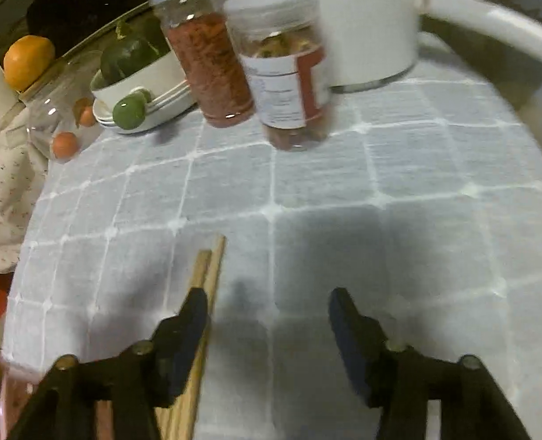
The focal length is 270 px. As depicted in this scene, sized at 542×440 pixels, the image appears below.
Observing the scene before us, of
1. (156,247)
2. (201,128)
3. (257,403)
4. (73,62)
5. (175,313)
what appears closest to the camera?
(257,403)

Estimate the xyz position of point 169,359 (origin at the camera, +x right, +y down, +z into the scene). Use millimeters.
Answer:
(-29, 40, 67)

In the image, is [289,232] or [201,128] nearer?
[289,232]

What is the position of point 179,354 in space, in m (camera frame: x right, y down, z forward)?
(-0.028, 0.040, 0.072)

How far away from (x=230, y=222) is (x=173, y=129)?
144 millimetres

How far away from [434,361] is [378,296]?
76 millimetres

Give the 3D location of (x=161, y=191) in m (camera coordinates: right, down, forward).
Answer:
(-0.092, -0.025, 0.218)

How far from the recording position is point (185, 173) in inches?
8.75

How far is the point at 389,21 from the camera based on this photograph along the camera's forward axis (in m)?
0.166

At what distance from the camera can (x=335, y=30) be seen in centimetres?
17.1

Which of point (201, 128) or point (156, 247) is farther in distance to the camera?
point (201, 128)

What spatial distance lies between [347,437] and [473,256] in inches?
4.97

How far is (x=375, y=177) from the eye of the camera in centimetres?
17.8

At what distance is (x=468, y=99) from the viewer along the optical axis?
19.6cm

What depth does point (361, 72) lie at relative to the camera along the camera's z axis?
209 mm

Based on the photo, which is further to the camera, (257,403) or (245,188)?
(245,188)

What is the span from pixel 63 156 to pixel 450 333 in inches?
17.93

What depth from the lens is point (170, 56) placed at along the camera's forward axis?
0.209m

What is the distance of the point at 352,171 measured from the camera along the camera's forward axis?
185mm

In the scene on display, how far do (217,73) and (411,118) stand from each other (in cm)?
16.5

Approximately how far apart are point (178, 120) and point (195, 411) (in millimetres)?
268

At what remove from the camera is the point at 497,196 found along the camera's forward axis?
0.145 m

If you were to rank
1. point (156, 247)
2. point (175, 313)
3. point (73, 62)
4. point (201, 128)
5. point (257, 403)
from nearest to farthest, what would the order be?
point (257, 403) → point (175, 313) → point (156, 247) → point (201, 128) → point (73, 62)
